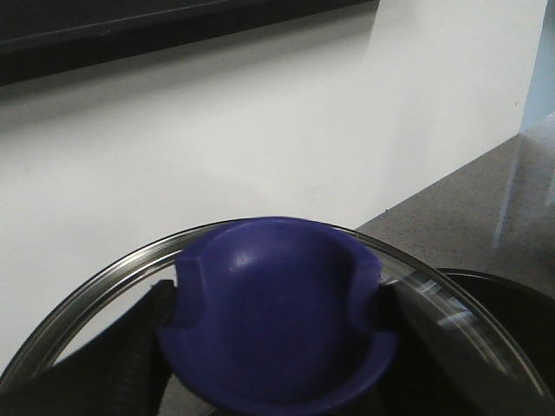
the surface at (59, 172) depth value: 32 centimeters
farther from viewpoint the surface at (55, 242) vs the surface at (276, 329): the surface at (55, 242)
the surface at (318, 243)/the surface at (72, 56) farther from lens: the surface at (72, 56)
deeper object, the surface at (133, 178) vs the surface at (205, 309): the surface at (133, 178)
